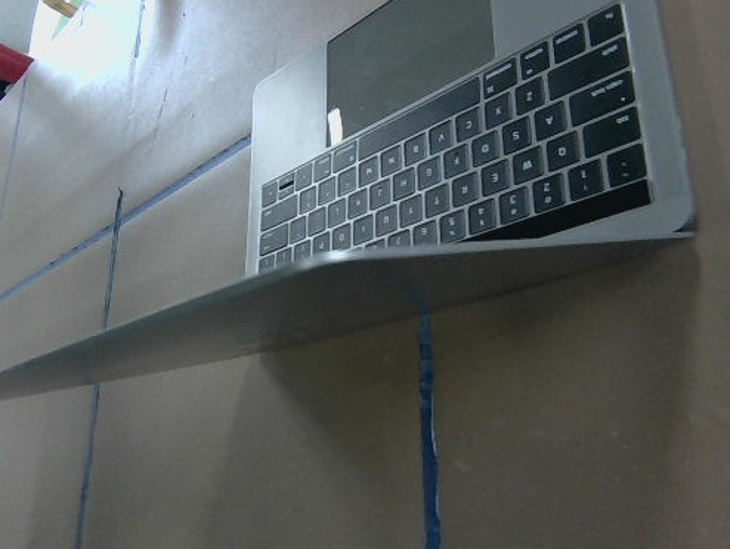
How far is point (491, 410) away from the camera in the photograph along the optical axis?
1.060ft

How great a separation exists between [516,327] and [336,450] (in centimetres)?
13.3

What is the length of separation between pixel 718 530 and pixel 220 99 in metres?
0.496

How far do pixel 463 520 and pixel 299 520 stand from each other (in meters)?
0.117

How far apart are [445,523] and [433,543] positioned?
0.012 meters

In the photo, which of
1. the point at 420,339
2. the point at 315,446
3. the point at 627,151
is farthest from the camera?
the point at 315,446

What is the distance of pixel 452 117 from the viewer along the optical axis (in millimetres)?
377

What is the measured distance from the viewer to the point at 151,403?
0.550 metres

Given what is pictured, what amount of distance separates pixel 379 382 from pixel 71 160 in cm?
61.0

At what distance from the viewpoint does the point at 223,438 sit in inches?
18.47

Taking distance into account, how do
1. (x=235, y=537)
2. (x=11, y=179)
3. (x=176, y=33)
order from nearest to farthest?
(x=235, y=537)
(x=176, y=33)
(x=11, y=179)

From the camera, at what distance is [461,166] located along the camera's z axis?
36.4cm

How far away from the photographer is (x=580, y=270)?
0.296 m

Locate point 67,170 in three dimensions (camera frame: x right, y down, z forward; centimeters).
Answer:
(-36.2, -12.6, 83.2)

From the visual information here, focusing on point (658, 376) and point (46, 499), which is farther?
point (46, 499)

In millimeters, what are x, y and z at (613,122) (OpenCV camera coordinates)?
(111, -68, 303)

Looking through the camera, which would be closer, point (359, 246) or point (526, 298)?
point (526, 298)

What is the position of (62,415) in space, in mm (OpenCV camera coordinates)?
(-295, 137, 667)

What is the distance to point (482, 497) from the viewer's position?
12.42 inches

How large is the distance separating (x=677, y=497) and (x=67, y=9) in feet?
3.974

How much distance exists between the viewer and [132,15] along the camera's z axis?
0.804 m

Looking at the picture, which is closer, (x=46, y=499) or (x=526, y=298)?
(x=526, y=298)

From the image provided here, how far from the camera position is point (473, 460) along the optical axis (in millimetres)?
324
